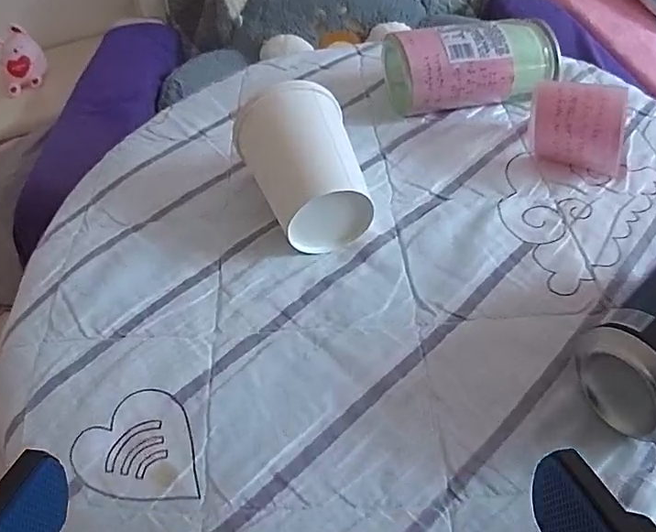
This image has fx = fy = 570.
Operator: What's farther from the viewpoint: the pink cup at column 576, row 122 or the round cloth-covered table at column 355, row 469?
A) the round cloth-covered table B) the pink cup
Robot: B)
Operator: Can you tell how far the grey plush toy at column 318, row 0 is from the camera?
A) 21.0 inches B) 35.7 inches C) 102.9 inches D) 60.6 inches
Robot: B)
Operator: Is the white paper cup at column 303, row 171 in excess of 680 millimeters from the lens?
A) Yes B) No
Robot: B)
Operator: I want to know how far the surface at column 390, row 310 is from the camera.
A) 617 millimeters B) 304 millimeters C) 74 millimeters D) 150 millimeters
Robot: B)
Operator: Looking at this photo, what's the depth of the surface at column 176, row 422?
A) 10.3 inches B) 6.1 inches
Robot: A)
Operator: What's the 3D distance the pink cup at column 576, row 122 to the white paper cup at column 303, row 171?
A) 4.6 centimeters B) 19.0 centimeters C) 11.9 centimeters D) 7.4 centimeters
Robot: B)
